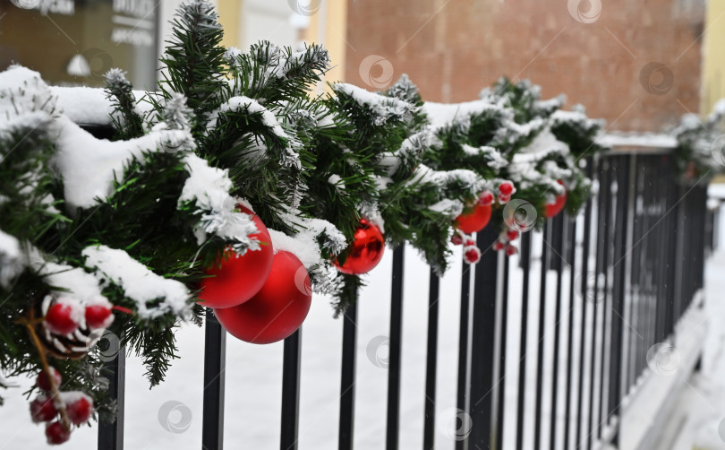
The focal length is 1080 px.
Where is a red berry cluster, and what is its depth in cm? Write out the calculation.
Pixel: (59, 407)
Edge pixels: (43, 371), (70, 437)
Size in pixels = sqrt((70 - 43)**2 + (437 - 371)**2) = 71 px
Physical size ~ 5.2 cm
Depth = focal length * physical size / size in pixels = 1080 * 5.2 / 71 = 79.1 cm
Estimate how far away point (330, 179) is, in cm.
112.0
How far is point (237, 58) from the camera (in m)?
1.035
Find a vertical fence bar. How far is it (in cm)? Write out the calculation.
Pixel: (619, 286)
Edge pixels: (614, 445), (625, 157)
Size in pixels = sqrt((625 - 614)**2 + (445 - 157)**2) = 288 px
Physical size ~ 83.3 cm
Depth = focal length * physical size / size in pixels = 1080 * 83.3 / 288 = 312.4 cm
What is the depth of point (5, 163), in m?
0.749
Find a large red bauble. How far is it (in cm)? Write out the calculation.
Pixel: (239, 272)
Edge pixels: (211, 307), (268, 232)
Size in pixels = sqrt((268 - 211)**2 + (307 - 232)**2) = 94 px
Physical size ~ 8.1 cm
Depth = focal length * physical size / size in pixels = 1080 * 8.1 / 94 = 93.1 cm
